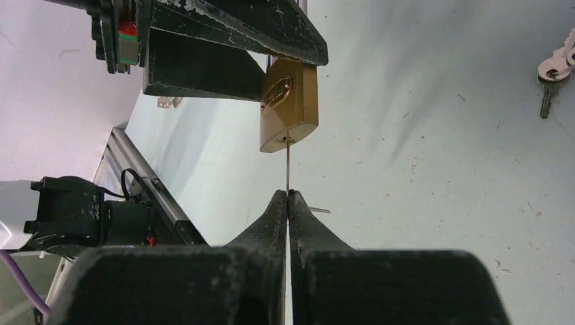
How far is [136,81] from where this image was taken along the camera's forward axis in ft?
2.045

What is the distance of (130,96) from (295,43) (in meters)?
0.608

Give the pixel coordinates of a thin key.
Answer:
[287, 166]

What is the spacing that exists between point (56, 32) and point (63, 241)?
39.5 centimetres

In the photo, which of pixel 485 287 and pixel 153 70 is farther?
pixel 153 70

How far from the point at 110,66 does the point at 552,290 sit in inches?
9.87

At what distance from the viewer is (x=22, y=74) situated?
50.7cm

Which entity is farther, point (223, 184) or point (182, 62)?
point (223, 184)

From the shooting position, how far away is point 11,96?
0.510 meters

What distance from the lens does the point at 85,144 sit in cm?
61.7

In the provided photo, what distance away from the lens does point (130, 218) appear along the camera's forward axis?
39.3 centimetres

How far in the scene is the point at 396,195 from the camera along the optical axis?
0.213 metres

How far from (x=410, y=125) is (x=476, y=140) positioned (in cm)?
4.5

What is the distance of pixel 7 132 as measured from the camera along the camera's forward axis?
20.82 inches

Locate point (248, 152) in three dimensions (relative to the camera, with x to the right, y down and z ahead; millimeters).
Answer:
(-43, -11, 330)

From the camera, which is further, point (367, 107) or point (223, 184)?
point (223, 184)

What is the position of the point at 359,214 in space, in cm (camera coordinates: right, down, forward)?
(5.7, 4.1, 23.0)

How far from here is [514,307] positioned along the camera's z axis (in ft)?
0.521
